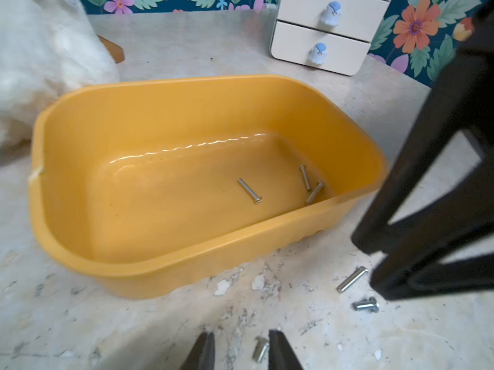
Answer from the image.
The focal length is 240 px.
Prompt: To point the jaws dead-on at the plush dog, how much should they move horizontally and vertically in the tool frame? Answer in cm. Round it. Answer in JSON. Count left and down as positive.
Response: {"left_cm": 14, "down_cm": -10}

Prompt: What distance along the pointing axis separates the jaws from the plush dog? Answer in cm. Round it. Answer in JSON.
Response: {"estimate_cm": 10}

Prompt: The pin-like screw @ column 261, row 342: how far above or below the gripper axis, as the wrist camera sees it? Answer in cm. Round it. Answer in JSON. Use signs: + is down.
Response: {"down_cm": 6}

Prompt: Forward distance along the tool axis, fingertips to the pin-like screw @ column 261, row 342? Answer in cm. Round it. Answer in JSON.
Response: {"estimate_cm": 4}

